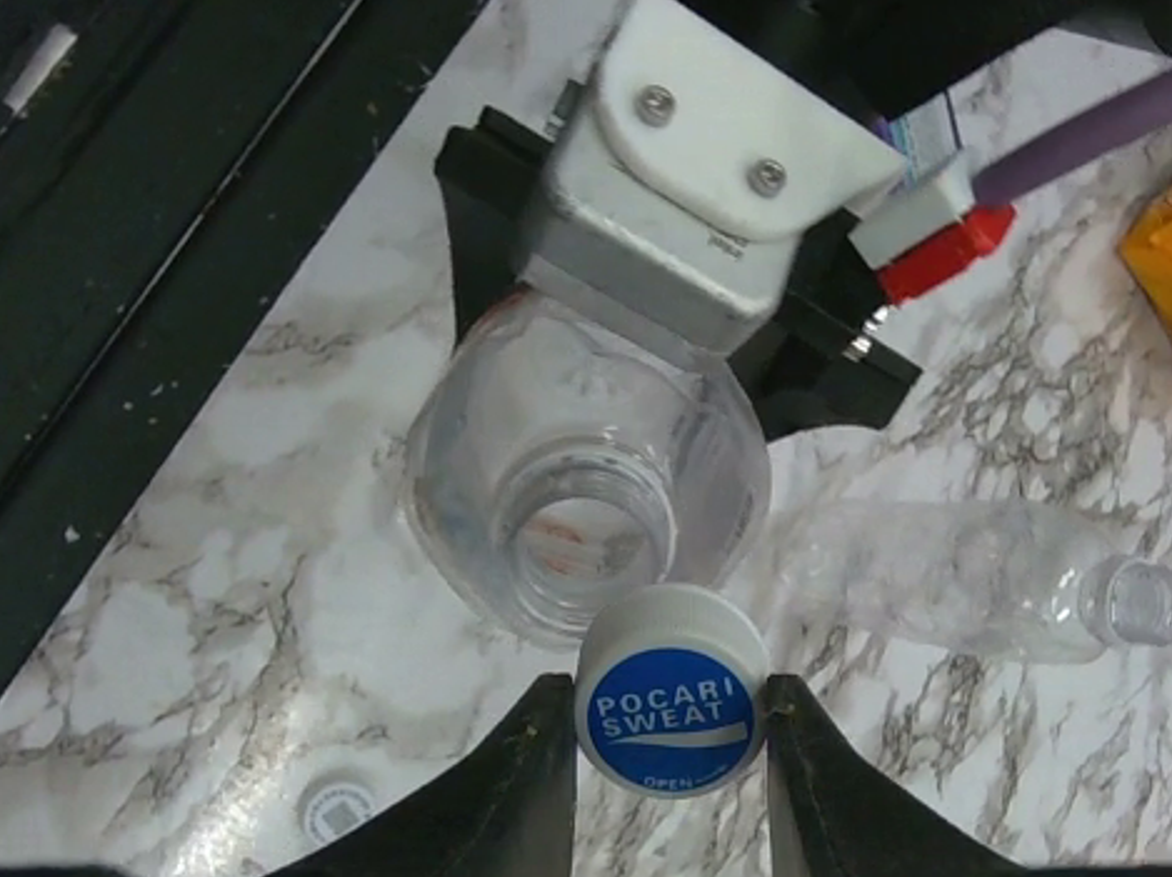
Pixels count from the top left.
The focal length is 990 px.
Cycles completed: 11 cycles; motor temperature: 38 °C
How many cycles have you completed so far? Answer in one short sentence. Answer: I have completed 11 cycles.
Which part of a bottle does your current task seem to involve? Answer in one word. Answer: Cap
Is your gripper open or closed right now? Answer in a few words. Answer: Closed around an object
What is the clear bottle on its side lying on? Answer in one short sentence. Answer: It is lying on a white, marble-patterned surface.
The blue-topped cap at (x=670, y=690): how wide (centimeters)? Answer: 2.6
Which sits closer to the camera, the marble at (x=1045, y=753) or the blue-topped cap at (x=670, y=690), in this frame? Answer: blue-topped cap
